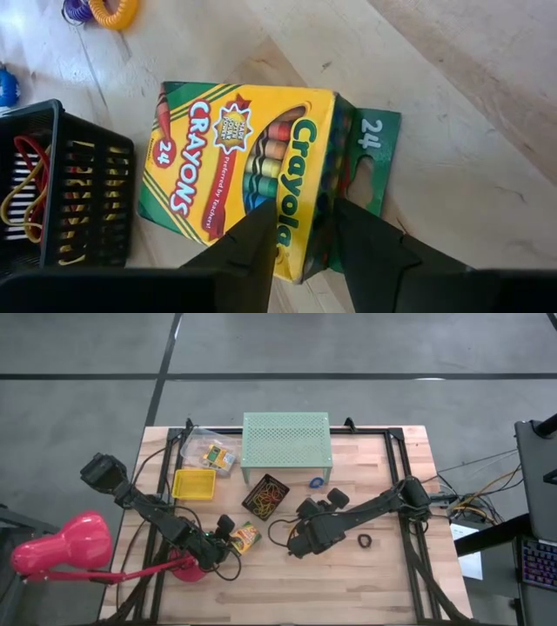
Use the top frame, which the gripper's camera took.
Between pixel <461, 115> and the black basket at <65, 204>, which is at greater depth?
The black basket at <65, 204>

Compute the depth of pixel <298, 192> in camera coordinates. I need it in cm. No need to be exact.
10cm

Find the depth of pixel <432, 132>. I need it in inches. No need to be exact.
4in

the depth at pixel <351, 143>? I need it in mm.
117mm

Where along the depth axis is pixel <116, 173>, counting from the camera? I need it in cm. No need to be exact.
18cm

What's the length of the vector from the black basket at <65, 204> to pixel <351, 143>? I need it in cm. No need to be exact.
15cm

